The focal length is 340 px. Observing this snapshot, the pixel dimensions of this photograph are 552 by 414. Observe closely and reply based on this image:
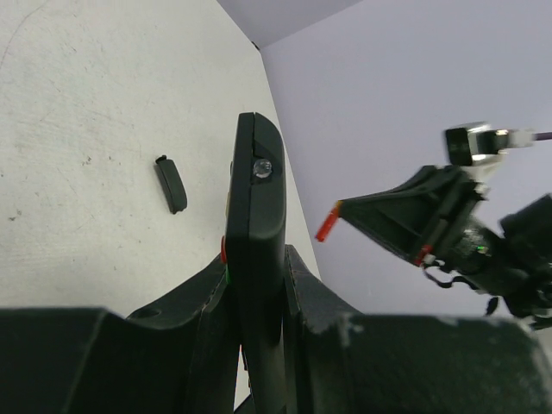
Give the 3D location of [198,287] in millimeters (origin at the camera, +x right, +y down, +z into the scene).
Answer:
(-21, 21, 92)

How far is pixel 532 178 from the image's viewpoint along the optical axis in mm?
718

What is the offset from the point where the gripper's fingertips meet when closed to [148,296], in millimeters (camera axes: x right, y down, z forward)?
(-107, 59, 152)

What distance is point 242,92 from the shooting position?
69.0cm

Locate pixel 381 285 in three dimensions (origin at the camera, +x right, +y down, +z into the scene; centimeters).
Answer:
(25.9, 18.1, 81.7)

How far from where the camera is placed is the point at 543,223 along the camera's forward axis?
0.305 m

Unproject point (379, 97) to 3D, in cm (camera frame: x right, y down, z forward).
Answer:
(26.1, -28.1, 84.0)

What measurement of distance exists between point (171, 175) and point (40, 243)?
159mm

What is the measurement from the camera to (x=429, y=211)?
12.65 inches

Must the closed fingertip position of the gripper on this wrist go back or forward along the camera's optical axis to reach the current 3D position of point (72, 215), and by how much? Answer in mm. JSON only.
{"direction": "forward", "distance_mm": 103}

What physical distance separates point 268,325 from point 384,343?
1.1 cm

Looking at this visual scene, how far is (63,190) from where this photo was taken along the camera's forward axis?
25.1 centimetres

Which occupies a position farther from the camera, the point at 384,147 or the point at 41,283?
the point at 384,147

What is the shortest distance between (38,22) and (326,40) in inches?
30.36

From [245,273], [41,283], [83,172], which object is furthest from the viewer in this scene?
[83,172]

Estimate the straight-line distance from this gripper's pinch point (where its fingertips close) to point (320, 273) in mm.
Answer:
745

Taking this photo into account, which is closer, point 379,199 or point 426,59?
point 379,199

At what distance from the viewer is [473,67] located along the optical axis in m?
0.764

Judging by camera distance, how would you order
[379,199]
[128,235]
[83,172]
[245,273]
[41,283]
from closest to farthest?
[245,273] < [41,283] < [83,172] < [128,235] < [379,199]

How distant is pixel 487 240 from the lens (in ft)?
1.096

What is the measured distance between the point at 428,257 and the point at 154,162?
0.291 metres

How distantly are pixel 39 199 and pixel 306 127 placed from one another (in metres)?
0.750

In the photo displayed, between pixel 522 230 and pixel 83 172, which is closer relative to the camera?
pixel 83 172

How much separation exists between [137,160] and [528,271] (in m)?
0.411

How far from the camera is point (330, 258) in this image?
0.863m

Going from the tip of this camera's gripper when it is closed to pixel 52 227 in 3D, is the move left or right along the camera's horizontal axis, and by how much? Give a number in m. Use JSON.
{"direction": "left", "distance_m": 0.151}

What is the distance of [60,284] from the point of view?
22.9cm
